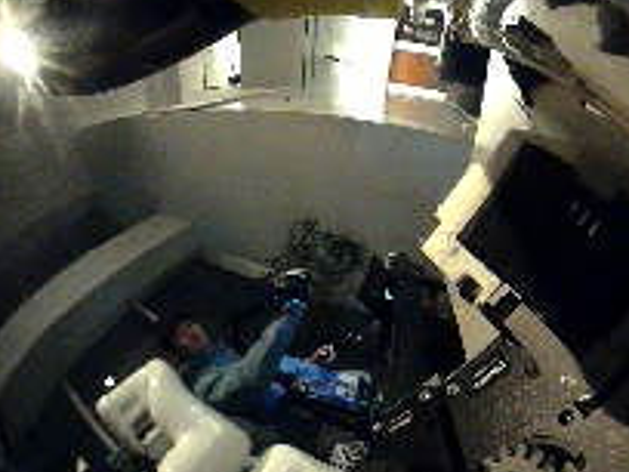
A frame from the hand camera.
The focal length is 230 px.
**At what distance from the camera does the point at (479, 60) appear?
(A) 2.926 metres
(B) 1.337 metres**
(B)

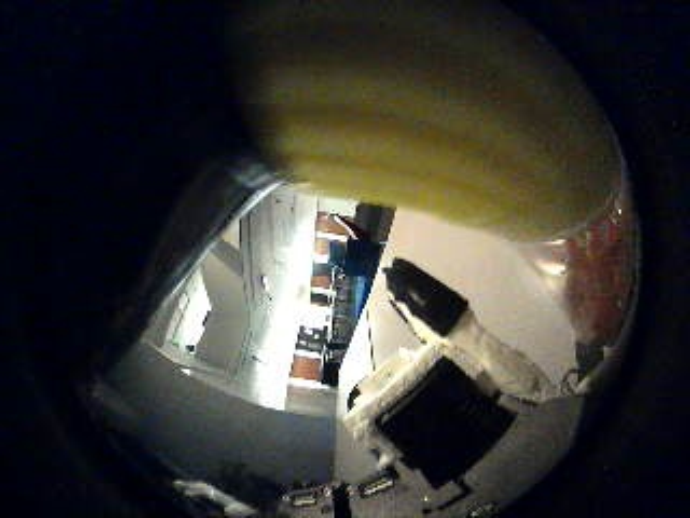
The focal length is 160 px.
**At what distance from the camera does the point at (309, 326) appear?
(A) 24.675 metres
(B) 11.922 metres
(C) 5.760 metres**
(C)

